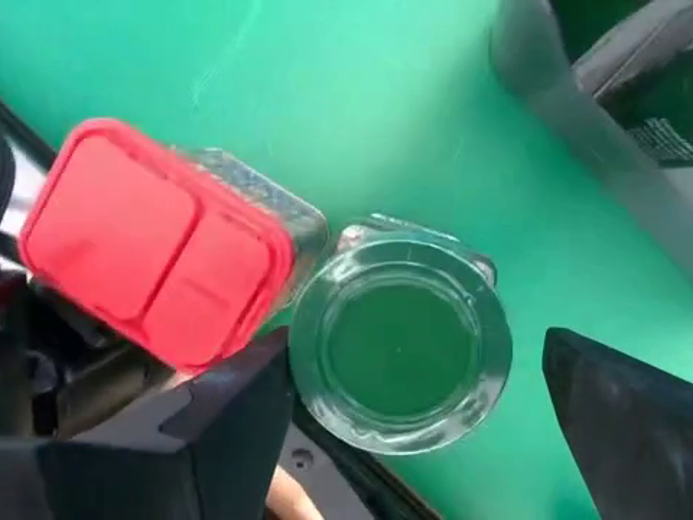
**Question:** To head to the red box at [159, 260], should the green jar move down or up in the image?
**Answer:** up

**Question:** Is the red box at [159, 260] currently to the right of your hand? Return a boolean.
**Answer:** false

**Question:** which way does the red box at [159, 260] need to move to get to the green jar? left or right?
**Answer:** right

